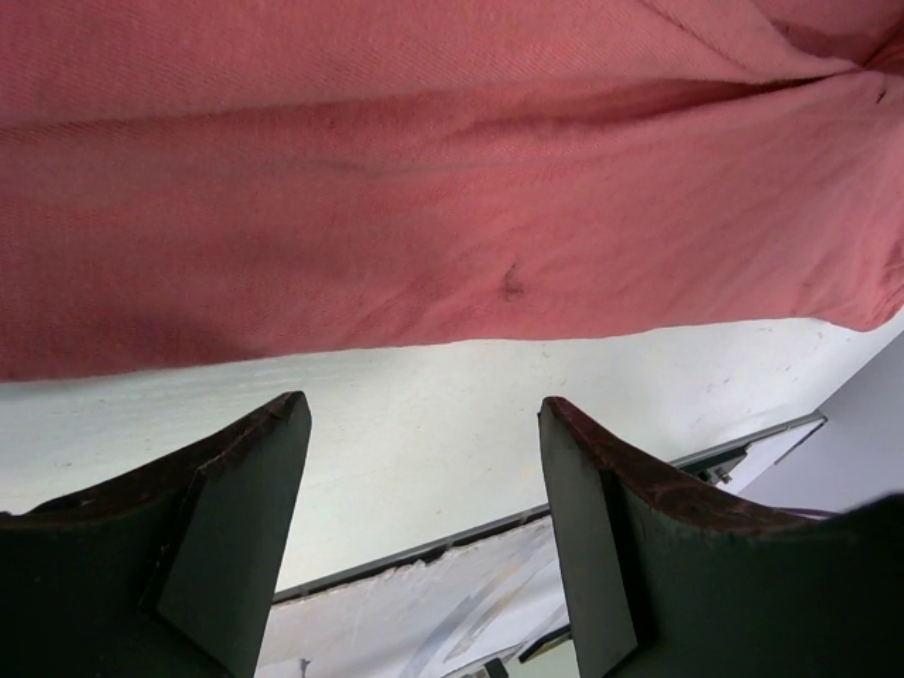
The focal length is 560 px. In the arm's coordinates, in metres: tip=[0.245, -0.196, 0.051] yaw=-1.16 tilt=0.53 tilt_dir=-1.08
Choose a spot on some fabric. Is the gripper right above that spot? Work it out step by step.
Fabric: pixel (240, 180)
Where the gripper would land: (383, 350)
Gap right in the picture ≈ -0.024 m
Gap up in the picture ≈ 0.063 m
Picture right, in the arm's axes = (cos(yaw), sin(yaw)) = (cos(-1.16), sin(-1.16)) = (0.399, -0.917)
Picture up, in the arm's axes = (-sin(yaw), cos(yaw)) = (0.917, 0.399)
Move = gap right × picture right + gap up × picture up = -0.024 × (0.399, -0.917) + 0.063 × (0.917, 0.399) = (0.048, 0.047) m
Target = tip + move = (0.245, -0.196) + (0.048, 0.047) = (0.293, -0.149) m
Length of the move = √(0.048² + 0.047²) = 0.067 m
Lined up (within 0.02 m)? 0.067 ≥ 0.02, so no
